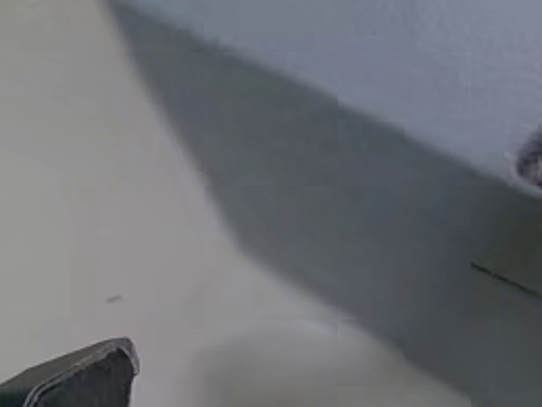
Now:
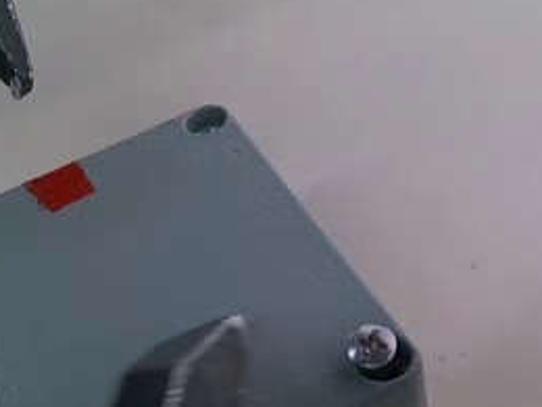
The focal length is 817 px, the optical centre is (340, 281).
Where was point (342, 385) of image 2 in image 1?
moved
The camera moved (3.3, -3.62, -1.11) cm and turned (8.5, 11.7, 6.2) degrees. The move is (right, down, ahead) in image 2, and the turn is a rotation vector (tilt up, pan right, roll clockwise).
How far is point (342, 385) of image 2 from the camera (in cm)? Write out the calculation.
Same point in image 1: it moved, so can't triangulate
Estimated depth ~ 10.4 cm
